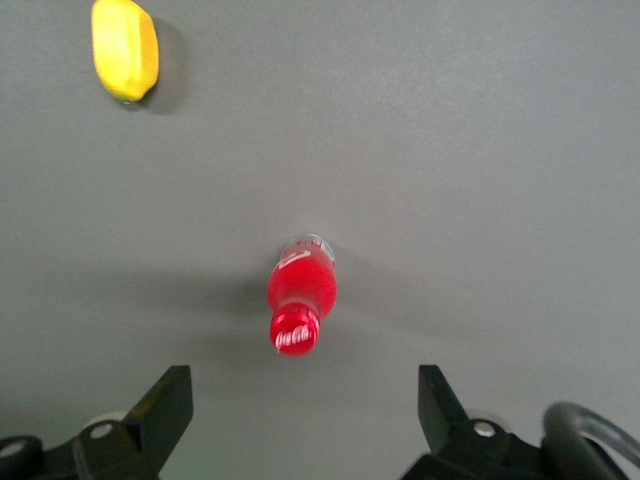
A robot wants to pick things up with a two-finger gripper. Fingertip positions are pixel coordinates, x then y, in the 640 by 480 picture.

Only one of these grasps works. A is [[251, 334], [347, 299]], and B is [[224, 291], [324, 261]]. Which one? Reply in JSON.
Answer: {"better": "A", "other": "slips"}

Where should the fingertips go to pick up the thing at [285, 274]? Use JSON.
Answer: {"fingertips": [[257, 300], [337, 308]]}

